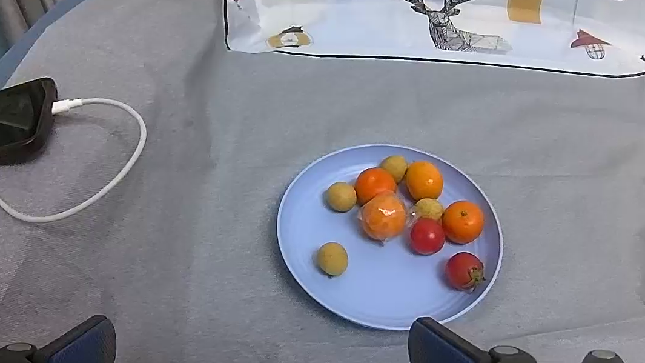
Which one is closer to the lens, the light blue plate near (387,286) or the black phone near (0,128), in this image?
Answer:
the black phone
